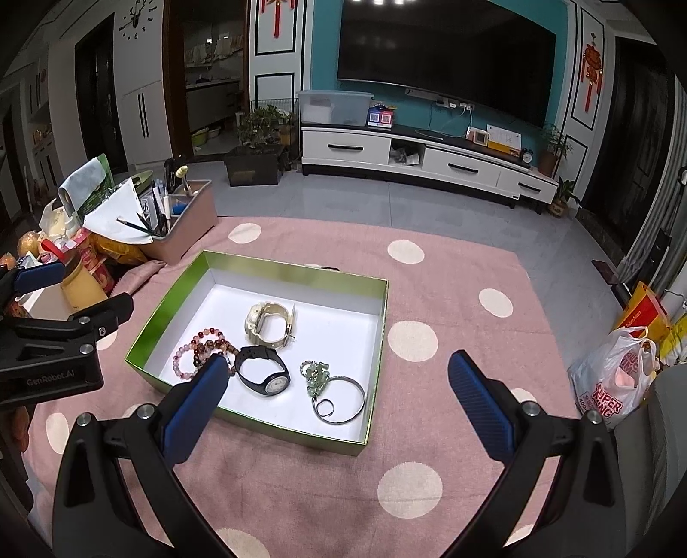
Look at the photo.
Camera-to-spot at (261, 94) range, in cm? Don't use digits. One hundred sixty-four centimetres.
Measure the straight-line distance from the spot at (353, 426) to the spot at (363, 79). Answer in cm. Don't use digits. Two hundred two centimetres.
What's the distance from my viewpoint to the spot at (363, 79), in cm? Don't use digits. One hundred forty-nine centimetres.
If you measured straight from the spot at (261, 94) to the spot at (471, 394) with a ruler, what would you get, in cm? Don't use digits. Two hundred twenty-six centimetres.
What's the range from the camera to the spot at (471, 394), in cm? Don't use digits. Eight centimetres.
How far is the spot at (353, 426) from where the picture was taken, in cm? Don't use digits. Twenty-six centimetres.
Depth reading at the spot at (229, 399), in cm? Don't use digits. Twenty-seven centimetres.
How far back from the lens is the spot at (506, 332), in cm? Don't use digits. Thirty-seven centimetres.
